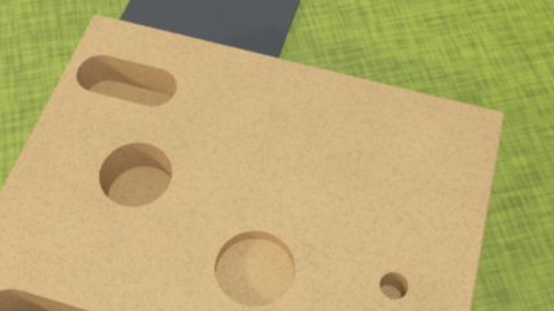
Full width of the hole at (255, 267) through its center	31 mm
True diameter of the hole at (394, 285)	11 mm
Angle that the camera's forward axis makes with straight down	30°
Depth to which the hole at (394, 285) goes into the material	15 mm
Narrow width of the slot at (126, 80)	21 mm
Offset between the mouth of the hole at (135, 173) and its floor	21 mm
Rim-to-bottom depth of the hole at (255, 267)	8 mm
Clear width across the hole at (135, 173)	30 mm
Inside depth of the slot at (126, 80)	20 mm
